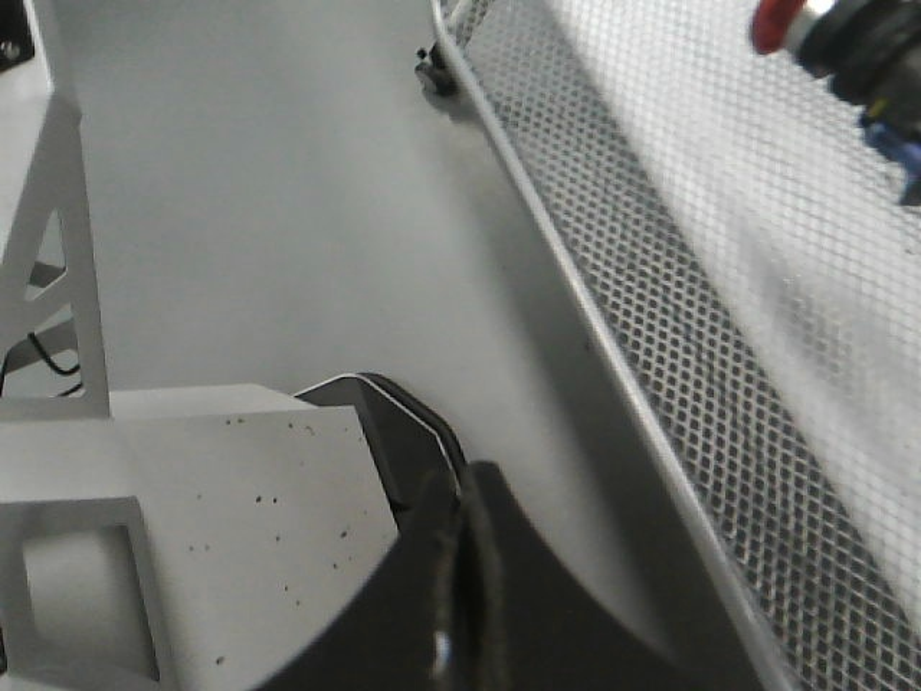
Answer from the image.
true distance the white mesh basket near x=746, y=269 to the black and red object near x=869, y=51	114 millimeters
